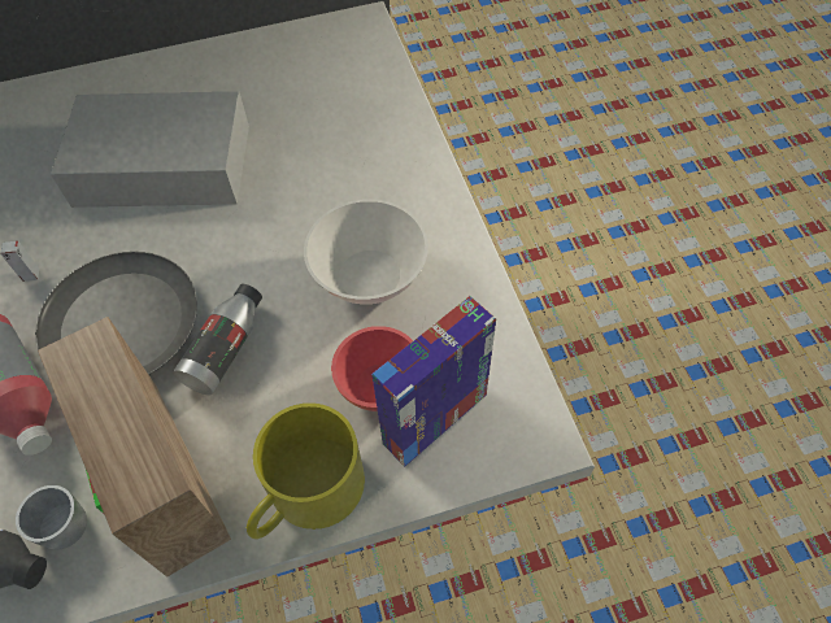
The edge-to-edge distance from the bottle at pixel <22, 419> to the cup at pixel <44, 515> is 0.049 m.
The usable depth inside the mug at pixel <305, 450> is 0.082 m.
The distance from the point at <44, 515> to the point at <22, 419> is 0.100 m.
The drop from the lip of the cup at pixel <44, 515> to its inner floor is 0.040 m.
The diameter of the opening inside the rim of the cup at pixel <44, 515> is 0.050 m.
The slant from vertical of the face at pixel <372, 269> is 90 degrees.
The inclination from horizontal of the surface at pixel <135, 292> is 0 degrees.
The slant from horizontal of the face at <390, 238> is 57 degrees.
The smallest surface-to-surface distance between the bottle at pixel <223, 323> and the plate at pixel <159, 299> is 0.014 m.
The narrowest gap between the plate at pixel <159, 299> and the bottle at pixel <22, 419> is 0.010 m.
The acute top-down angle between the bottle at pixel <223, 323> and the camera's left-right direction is 67 degrees.
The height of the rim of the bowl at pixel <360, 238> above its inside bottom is 0.056 m.
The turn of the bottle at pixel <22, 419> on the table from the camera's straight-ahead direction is 36 degrees.
